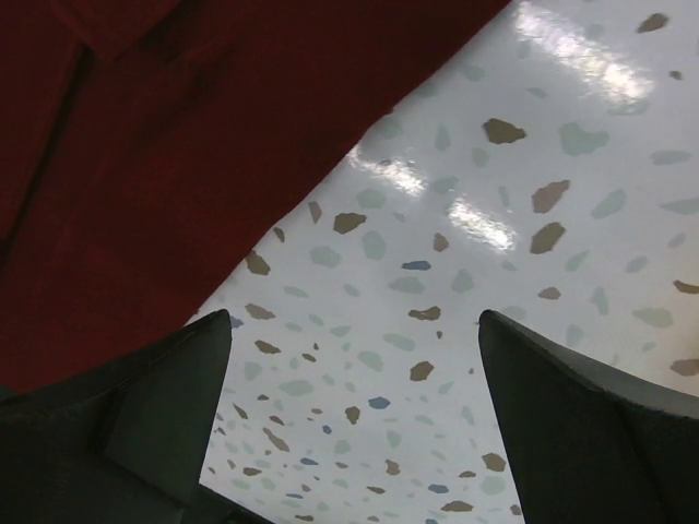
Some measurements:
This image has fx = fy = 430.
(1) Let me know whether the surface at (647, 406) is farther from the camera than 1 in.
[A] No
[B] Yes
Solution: [B]
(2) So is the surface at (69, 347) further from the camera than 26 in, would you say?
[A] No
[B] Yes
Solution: [A]
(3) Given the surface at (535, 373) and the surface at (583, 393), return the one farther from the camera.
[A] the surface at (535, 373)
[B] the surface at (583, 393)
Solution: [A]
